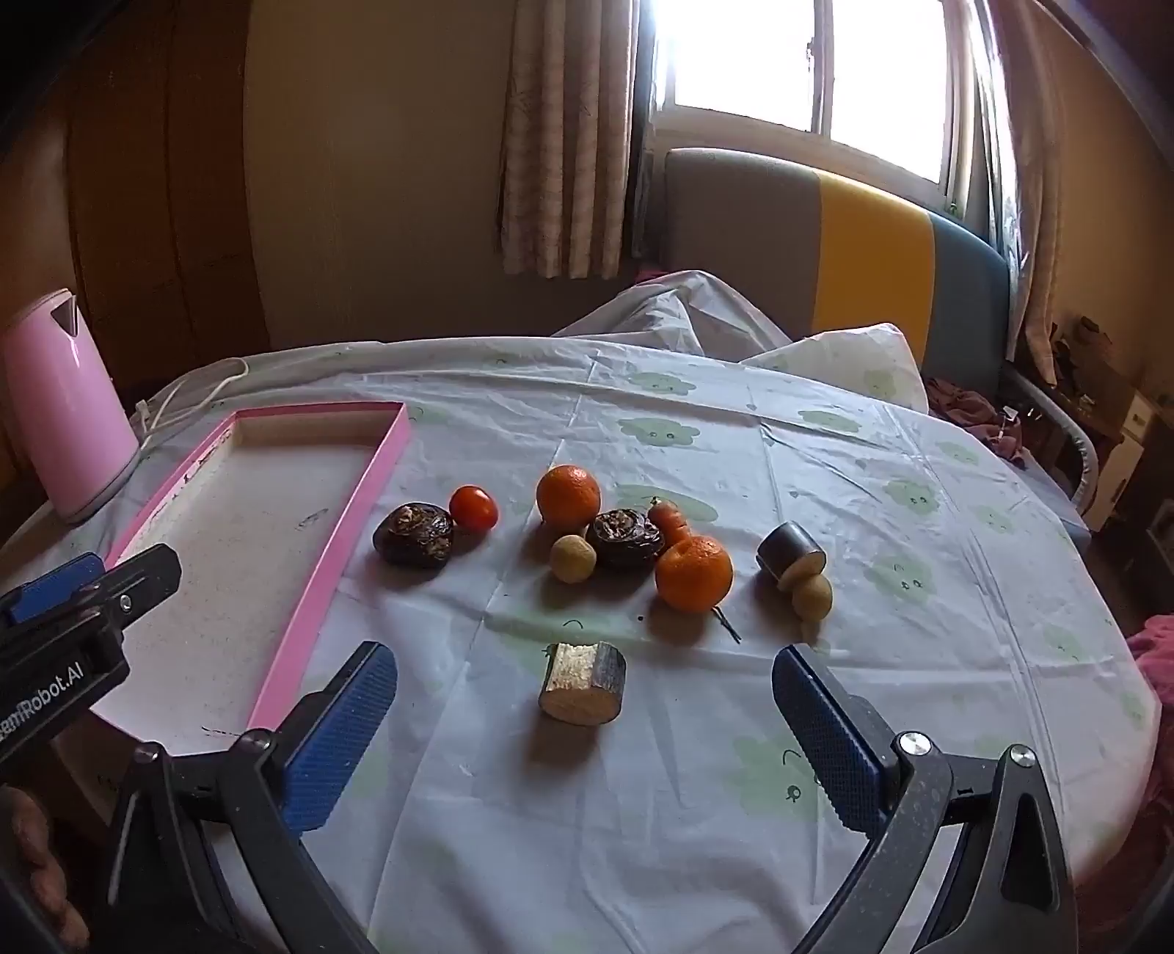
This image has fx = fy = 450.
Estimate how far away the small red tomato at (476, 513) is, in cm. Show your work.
Actual span ≈ 3.1 cm
Endpoints: (454, 491), (491, 528)
Span in the image = √((491 − 454)² + (528 − 491)²) = 52 px
Distance from the camera = focal length × actual span ÷ span in the image = 450 × 3.1 ÷ 52 = 26.8 cm
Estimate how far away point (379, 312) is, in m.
1.296
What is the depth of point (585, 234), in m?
0.924
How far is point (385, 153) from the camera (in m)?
0.948
